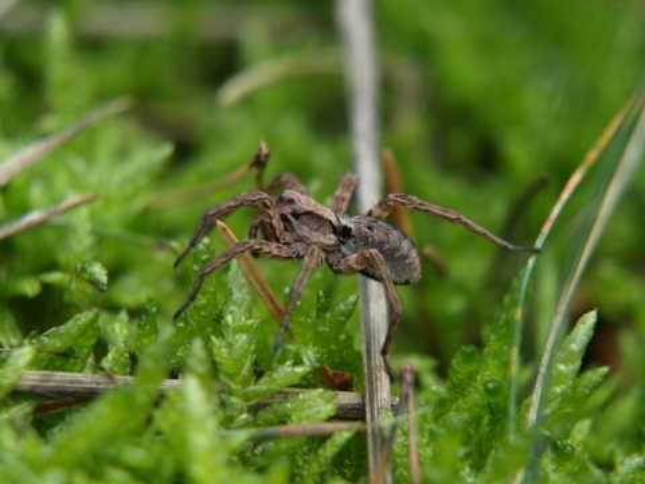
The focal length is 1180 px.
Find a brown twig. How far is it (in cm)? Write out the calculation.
Pixel: (112, 382)
Edges: (18, 382), (397, 406)
Span in pixels = √((397 − 18)² + (406 − 382)²) = 380 px
Real span ≈ 2.3 cm
Depth = focal length × real span / span in pixels = 1180 × 2.3 / 380 = 7.1 cm
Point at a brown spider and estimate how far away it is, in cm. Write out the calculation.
Pixel: (327, 239)
Edges: (198, 226), (536, 250)
Span in pixels = √((536 − 198)² + (250 − 226)²) = 339 px
Real span ≈ 2.5 cm
Depth = focal length × real span / span in pixels = 1180 × 2.5 / 339 = 8.7 cm
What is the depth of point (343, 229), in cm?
8.7
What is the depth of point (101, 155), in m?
0.105
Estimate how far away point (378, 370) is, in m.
0.077
